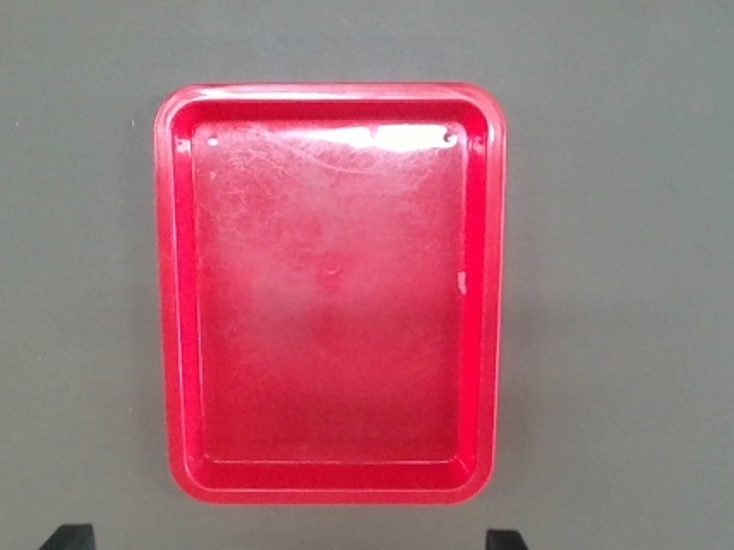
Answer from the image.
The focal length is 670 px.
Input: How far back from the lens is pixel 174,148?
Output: 19.9in
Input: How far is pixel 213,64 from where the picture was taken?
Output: 20.6in
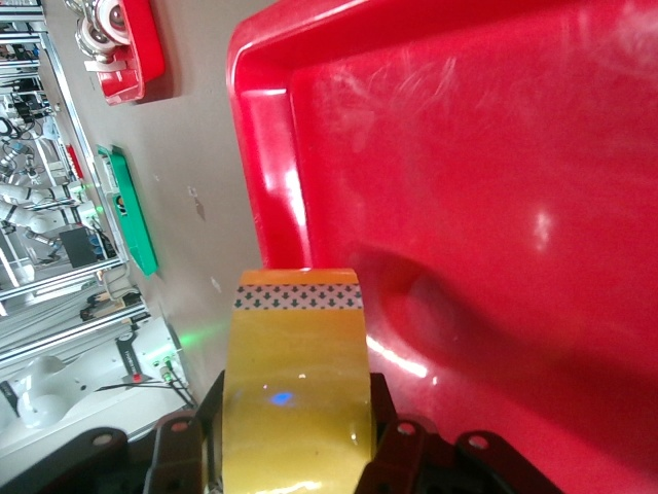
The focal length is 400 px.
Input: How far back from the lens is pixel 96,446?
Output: 4.1in
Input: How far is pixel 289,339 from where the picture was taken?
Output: 5.3in
